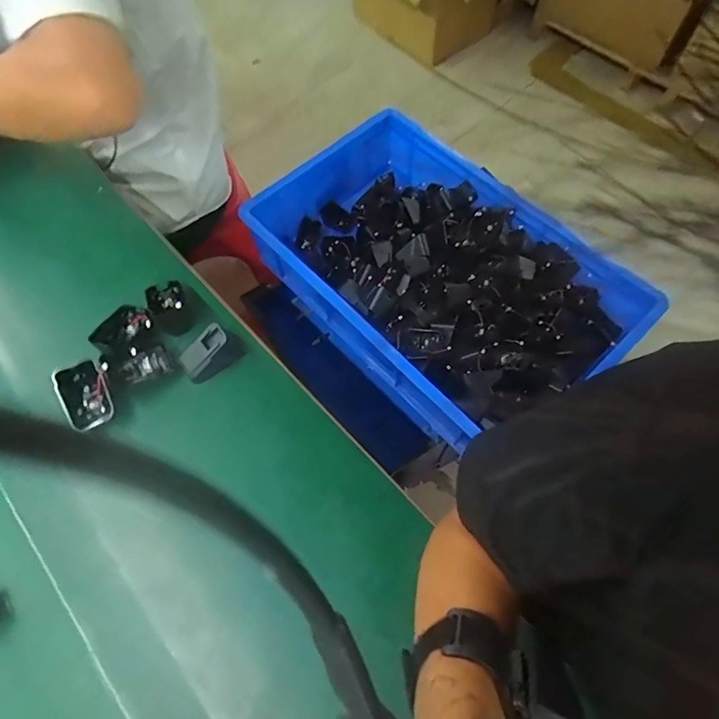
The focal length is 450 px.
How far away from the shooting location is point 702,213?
130.9cm

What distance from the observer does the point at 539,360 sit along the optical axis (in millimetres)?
734

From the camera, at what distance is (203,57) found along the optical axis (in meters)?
0.694

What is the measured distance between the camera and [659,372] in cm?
25.9

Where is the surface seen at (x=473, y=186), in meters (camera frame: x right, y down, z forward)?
(0.217, -0.330, 0.862)

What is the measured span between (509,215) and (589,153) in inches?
34.25

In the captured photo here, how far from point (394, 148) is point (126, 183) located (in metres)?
0.515

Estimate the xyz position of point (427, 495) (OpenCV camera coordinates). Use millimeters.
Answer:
(176, 351, 1172)

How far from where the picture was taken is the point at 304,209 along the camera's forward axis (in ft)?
2.948

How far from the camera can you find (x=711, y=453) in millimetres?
269

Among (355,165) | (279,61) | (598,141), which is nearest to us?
(355,165)

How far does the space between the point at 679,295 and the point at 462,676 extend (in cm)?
69.0

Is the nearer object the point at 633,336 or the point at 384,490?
the point at 384,490

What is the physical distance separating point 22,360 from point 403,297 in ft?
1.951

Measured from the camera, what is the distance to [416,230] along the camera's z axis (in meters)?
0.825

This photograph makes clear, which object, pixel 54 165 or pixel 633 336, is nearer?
pixel 54 165

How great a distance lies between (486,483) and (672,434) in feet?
0.423

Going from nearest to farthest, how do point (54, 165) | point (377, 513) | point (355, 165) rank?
point (377, 513) < point (54, 165) < point (355, 165)

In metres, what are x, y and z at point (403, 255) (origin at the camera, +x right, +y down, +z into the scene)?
(0.075, -0.179, 0.775)

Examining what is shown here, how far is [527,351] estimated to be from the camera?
71.8 centimetres

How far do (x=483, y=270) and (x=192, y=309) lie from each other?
463 mm

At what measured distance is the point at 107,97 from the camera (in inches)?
18.32
